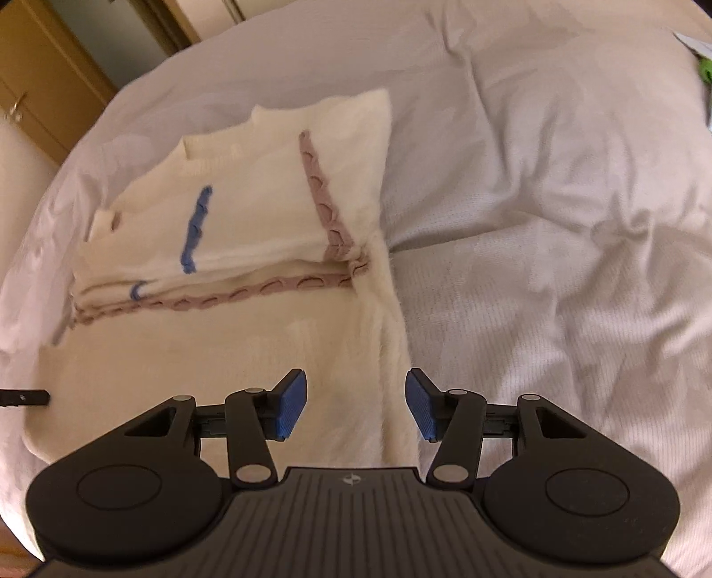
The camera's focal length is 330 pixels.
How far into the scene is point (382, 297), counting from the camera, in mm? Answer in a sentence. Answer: I'd say 210 mm.
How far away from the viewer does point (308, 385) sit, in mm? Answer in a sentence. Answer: It's 194 mm away.
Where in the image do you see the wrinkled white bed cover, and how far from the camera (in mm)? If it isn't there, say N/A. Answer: (556, 222), 201 mm
